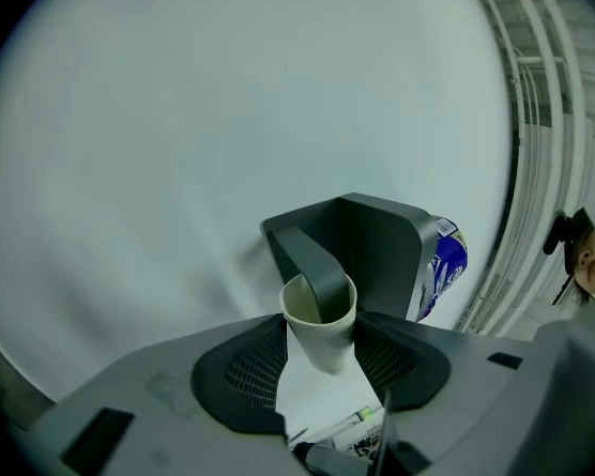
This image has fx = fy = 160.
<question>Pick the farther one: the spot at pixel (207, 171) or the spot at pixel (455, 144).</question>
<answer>the spot at pixel (455, 144)</answer>
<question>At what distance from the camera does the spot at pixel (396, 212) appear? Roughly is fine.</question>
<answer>92 millimeters</answer>
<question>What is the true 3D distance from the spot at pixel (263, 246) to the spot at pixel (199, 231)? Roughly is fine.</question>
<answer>58 millimeters</answer>
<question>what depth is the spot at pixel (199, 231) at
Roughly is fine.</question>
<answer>129 millimeters</answer>
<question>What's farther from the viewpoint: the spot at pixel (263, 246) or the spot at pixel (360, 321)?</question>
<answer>the spot at pixel (263, 246)</answer>
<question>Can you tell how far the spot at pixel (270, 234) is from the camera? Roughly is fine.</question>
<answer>145 millimeters</answer>
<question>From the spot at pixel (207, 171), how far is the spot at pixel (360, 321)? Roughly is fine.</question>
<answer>147 millimeters</answer>
